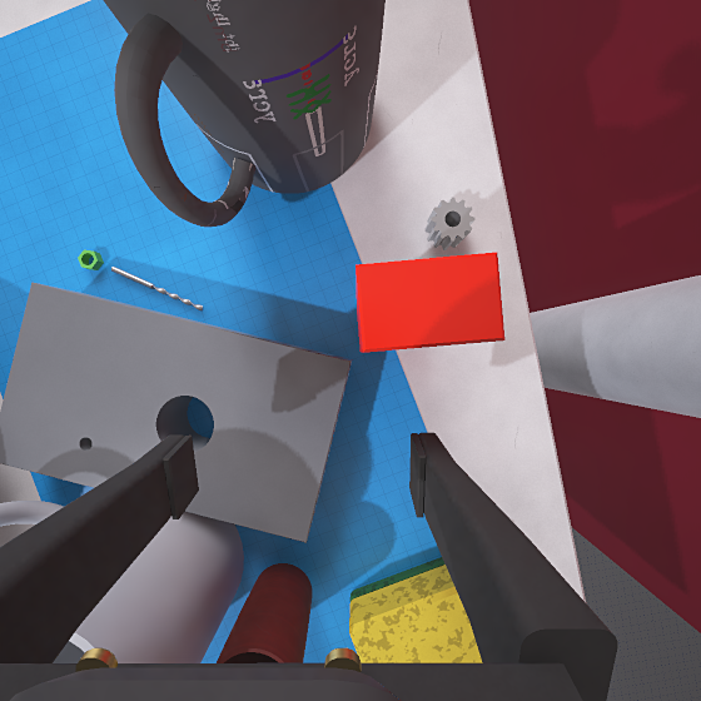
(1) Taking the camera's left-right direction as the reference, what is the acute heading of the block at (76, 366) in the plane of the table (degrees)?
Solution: 14°.
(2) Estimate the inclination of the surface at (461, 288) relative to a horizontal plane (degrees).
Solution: 0°.
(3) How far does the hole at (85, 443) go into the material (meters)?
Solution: 0.005 m.
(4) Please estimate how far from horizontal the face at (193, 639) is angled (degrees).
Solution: 90°.
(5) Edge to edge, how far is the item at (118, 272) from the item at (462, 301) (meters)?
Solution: 0.084 m.
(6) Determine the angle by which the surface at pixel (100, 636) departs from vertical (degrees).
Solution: 0°.
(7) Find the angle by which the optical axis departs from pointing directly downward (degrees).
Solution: 1°.
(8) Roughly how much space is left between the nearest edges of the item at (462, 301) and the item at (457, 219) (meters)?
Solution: 0.032 m.
